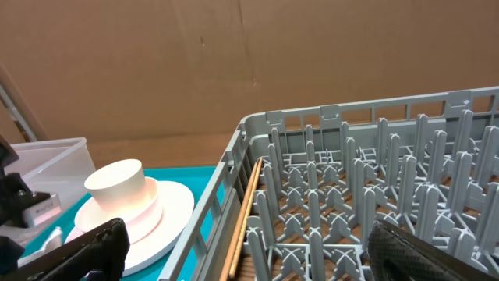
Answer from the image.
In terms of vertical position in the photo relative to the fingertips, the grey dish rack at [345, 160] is further up.
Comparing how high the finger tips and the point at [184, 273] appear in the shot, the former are higher.
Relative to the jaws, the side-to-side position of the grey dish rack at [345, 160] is 150mm to the right.
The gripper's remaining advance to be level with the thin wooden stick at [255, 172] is 296mm.
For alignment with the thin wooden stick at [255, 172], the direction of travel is right.
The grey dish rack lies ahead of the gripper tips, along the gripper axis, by 270mm.
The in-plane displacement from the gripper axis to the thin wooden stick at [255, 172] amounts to 11mm to the right and 158mm down.
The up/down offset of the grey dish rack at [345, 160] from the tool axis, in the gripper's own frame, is 120mm down.
